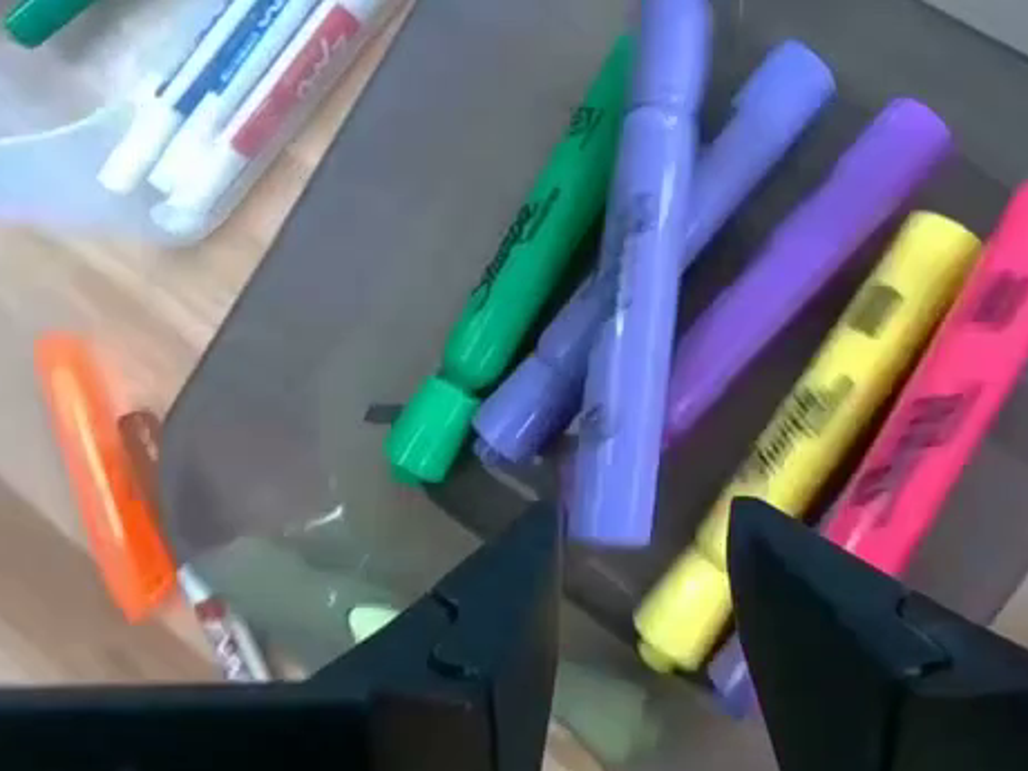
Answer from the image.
I'd like to know the width of the purple marker near [895, 155]. A rough figure will do.
15 mm.
How far off is the green marker near [562, 208] from whoever took this picture?
[a] 351 mm
[b] 85 mm
[c] 172 mm
[c]
From where this photo was taken, how far away is the yellow marker near [879, 334]?
[a] 157 mm
[b] 308 mm
[c] 602 mm
[a]
Work out how long the purple marker near [895, 155] is.
[a] 181 mm
[b] 88 mm
[b]
